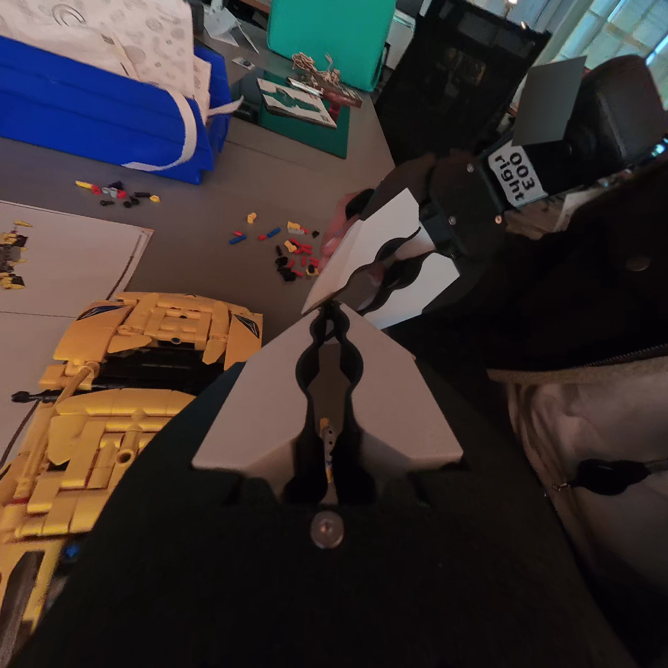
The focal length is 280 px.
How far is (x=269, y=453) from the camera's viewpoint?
6.6 cm

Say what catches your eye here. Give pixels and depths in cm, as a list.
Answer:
- grey table [202, 202]: 36.8 cm
- blue bin [90, 108]: 30.5 cm
- part-built yellow lego car [137, 361]: 18.2 cm

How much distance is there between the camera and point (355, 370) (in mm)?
99

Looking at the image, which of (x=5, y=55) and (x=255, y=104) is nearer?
(x=5, y=55)

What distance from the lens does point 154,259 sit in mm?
289

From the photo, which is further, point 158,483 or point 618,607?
point 618,607

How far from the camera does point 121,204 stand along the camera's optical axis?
320mm

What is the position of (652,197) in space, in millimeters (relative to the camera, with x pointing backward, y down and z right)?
(-225, -109, 256)

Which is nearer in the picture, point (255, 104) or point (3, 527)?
point (3, 527)

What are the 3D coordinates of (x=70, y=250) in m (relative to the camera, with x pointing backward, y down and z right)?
(-0.264, -0.079, -0.247)

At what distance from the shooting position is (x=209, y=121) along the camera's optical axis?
42.1cm

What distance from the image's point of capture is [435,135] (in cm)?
101.1

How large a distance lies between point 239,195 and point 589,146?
1.286 feet

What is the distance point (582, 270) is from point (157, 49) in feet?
1.83

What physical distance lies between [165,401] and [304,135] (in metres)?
0.67

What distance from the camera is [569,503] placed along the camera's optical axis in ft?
0.85

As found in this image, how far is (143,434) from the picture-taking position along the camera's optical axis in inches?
5.44

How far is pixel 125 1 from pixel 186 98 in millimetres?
196
